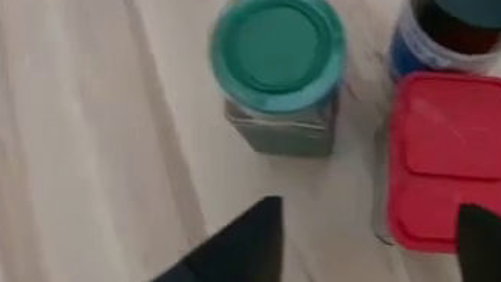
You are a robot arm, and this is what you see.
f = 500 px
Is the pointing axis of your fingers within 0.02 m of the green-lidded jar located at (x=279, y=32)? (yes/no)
No.
